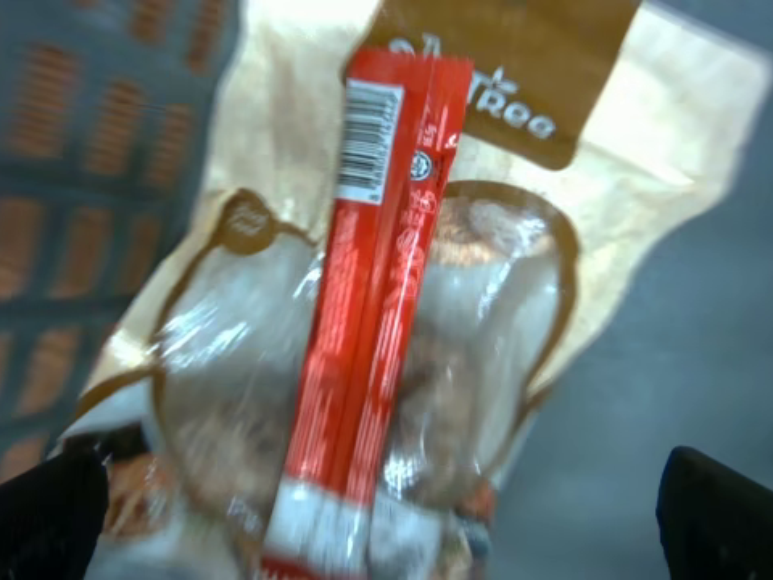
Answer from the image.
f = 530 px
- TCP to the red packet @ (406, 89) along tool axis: 3 inches
